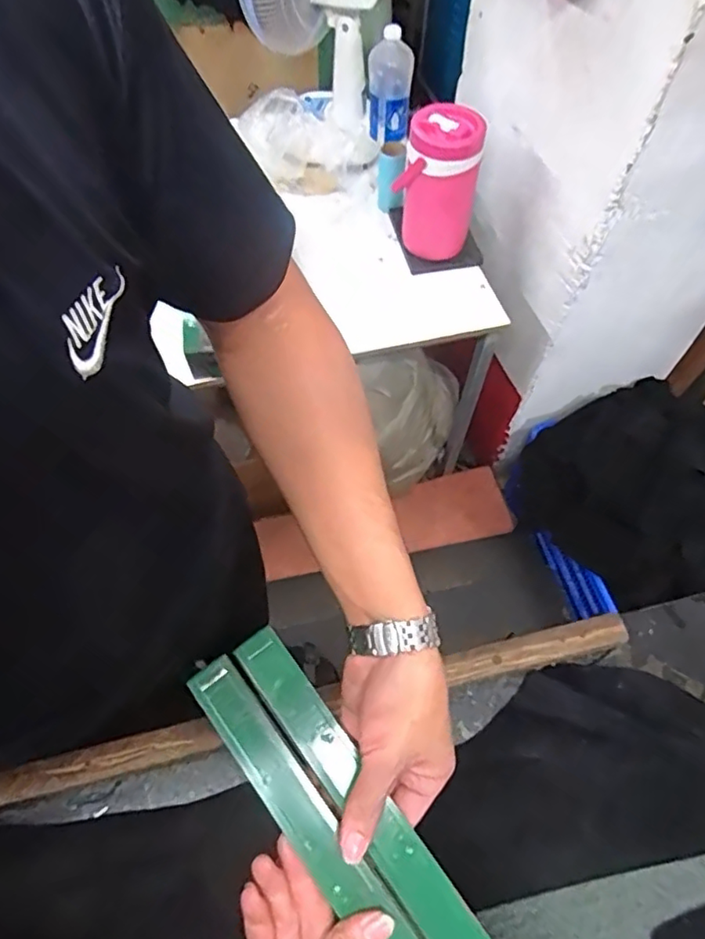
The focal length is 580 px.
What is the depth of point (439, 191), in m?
1.08
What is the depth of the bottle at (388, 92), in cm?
117.8
